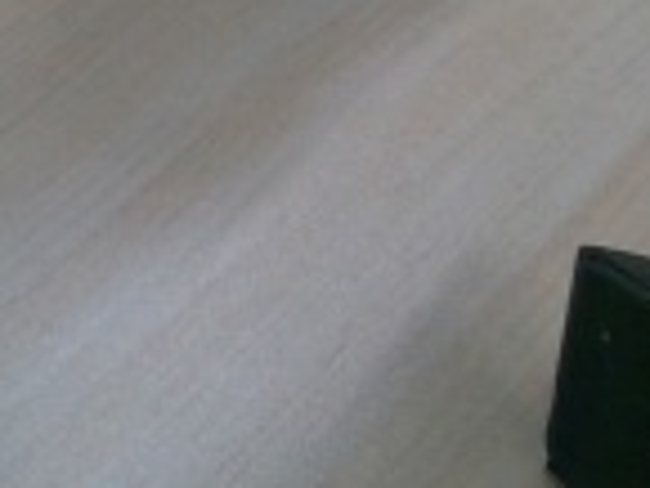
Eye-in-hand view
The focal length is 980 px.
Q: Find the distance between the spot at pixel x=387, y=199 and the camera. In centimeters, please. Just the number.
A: 13.5
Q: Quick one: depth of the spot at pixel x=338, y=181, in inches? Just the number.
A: 5.3
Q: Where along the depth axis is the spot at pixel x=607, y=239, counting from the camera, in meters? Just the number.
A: 0.138
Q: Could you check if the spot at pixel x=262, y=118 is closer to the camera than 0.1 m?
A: No.
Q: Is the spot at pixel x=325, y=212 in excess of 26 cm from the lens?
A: No.
